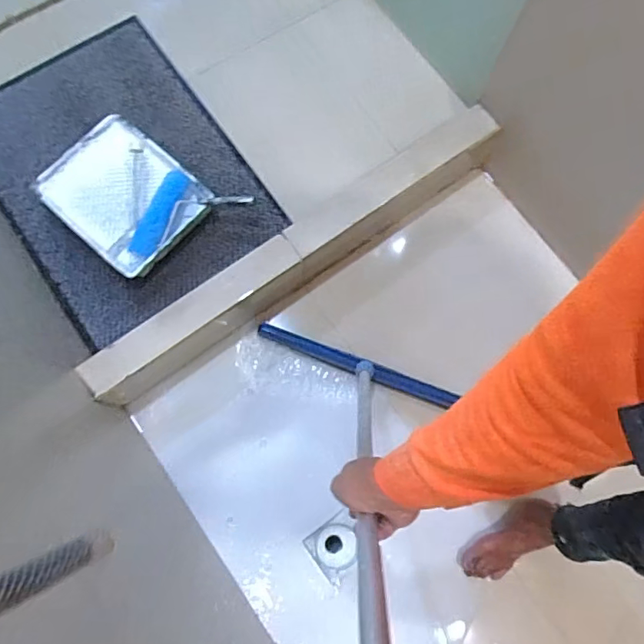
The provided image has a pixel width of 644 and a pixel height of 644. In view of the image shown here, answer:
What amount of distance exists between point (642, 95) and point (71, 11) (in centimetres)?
164.8

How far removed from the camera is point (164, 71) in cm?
145.8

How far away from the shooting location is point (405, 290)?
1.399 metres

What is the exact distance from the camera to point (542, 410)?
13.62 inches

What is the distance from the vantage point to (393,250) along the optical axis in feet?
4.553

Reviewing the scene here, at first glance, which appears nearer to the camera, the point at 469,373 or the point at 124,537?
the point at 124,537

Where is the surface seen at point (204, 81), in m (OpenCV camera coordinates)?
(-0.378, -0.769, 1.620)

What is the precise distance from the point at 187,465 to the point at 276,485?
22.2 centimetres

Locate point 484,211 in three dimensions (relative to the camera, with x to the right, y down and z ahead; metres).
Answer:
(0.450, -0.305, 1.399)

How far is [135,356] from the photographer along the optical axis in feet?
3.700

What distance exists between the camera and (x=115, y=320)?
1289mm

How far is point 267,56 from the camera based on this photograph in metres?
1.602

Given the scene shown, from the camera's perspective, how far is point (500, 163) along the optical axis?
135.0cm

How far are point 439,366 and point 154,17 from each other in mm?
1436

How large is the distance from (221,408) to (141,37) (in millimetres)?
1099

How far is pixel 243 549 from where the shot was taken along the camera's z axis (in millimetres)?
1194

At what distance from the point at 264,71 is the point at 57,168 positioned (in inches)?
28.53

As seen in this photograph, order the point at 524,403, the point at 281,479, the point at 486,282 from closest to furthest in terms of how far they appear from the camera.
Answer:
the point at 524,403
the point at 281,479
the point at 486,282

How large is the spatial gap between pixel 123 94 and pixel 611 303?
1.494 metres

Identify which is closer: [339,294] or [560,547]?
[560,547]

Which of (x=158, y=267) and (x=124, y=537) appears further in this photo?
(x=158, y=267)

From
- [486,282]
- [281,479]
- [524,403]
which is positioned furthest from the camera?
[486,282]

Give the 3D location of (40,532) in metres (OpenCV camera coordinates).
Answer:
(-0.577, 0.431, 1.036)
